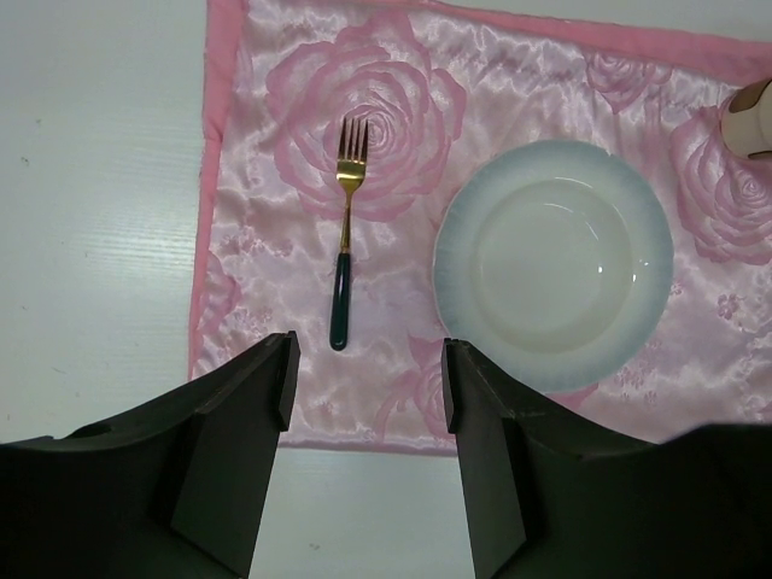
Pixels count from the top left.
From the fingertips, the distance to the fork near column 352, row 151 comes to 10.9 inches.
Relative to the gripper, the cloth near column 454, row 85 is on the right.
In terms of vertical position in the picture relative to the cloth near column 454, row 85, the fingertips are further down.
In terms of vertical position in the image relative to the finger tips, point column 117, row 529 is further down.
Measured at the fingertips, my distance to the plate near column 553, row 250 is 12.5 inches.
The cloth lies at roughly 15.4 inches from the camera.
